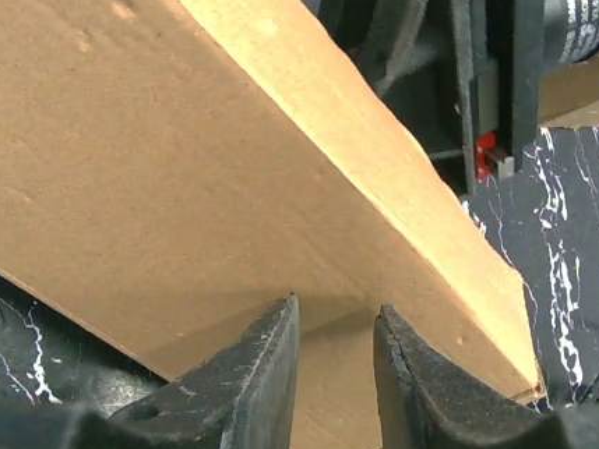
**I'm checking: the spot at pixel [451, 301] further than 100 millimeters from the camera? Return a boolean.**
True

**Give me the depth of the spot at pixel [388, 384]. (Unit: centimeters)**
10.0 centimeters

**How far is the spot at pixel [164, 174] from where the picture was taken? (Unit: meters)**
0.129 meters

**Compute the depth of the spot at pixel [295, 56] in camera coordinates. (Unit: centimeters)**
13.5 centimeters

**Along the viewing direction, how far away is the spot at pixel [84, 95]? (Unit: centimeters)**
11.8 centimeters

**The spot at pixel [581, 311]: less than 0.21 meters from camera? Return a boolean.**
False

